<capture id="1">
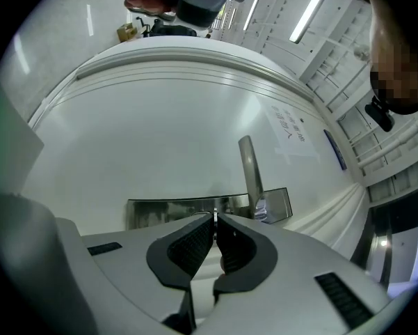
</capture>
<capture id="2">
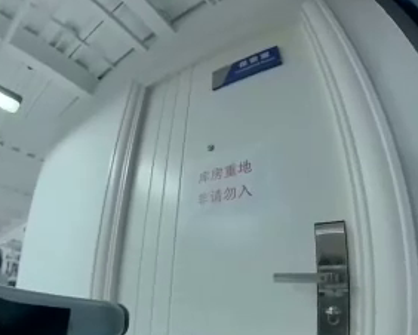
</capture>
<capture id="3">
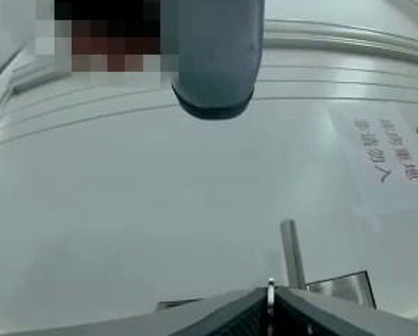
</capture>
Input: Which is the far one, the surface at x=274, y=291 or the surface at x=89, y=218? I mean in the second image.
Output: surface at x=89, y=218
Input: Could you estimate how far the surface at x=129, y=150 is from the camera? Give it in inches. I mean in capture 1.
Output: 7.5
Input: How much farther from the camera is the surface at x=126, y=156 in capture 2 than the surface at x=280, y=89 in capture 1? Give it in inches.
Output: 19.0
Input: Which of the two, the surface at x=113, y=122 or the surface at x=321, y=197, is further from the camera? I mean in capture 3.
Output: surface at x=113, y=122
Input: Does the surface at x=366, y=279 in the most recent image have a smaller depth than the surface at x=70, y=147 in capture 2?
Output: Yes.
